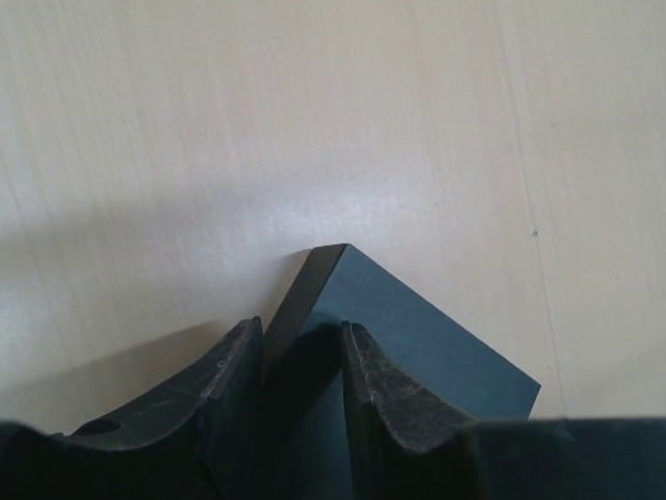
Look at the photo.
Find the real distance, not the image one, between the spot at (8,262) and the spot at (444,316). Roughly is fine. Don't use digits. -> thirteen centimetres
What depth does the camera see the spot at (617,195) at? Roughly is fine. Don't use digits. -> twenty-five centimetres
the depth at the spot at (93,45)? Roughly is fine. Don't use digits. -> fourteen centimetres
Looking at this photo, what's the depth of the spot at (271,454)? Roughly is fine. Don't use digits. -> fourteen centimetres
How far is the spot at (444,316) from me, looking through this camera? Roughly is fine. Don't use digits. -> seventeen centimetres
